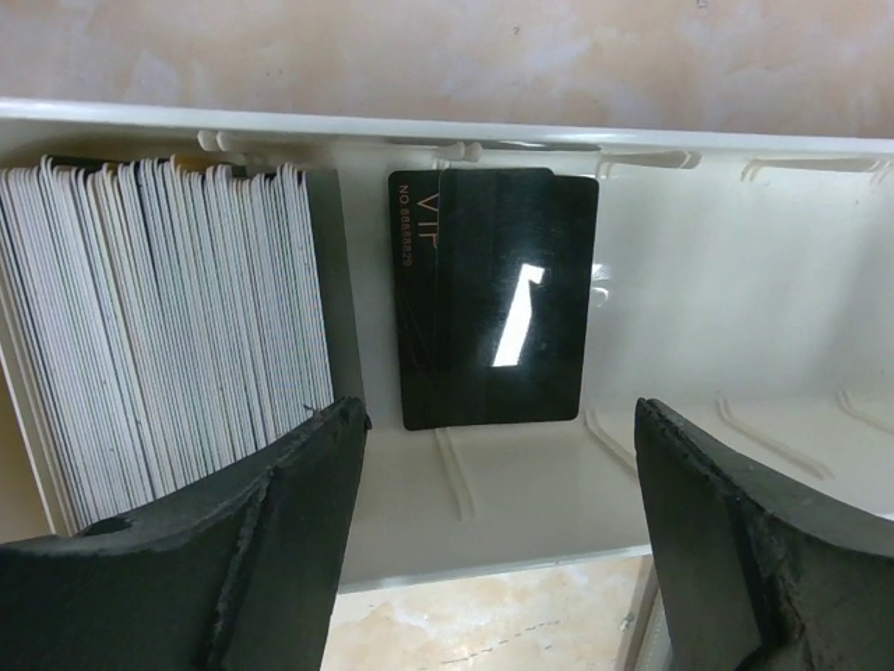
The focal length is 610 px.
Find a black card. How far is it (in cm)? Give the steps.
Location: (493, 227)
Edges: (492, 170), (506, 422)
Size in pixels = sqrt((506 - 492)^2 + (422 - 170)^2) = 252 px
Real size: about 8.6 cm
Depth = focal length * real size / size in pixels = 610 * 8.6 / 252 = 20.8 cm
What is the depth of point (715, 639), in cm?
9.4
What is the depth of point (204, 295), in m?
0.134
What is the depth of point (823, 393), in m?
0.247
